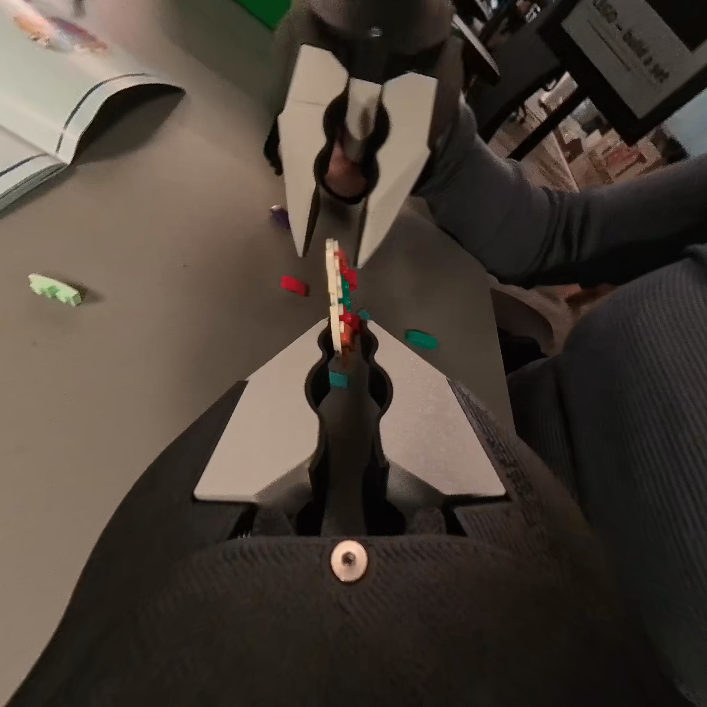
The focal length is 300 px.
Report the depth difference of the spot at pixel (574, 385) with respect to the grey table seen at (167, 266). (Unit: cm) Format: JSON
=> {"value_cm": 9}
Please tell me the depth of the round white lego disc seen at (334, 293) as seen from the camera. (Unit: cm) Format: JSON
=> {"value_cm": 12}
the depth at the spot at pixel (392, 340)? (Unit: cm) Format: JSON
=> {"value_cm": 12}
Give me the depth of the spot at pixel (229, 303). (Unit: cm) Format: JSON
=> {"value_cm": 17}
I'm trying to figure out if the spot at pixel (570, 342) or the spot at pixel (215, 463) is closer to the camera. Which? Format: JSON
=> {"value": "spot at pixel (215, 463)"}
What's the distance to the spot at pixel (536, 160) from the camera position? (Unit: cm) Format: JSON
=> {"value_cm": 355}
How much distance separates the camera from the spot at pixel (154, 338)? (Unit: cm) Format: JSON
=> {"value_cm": 15}
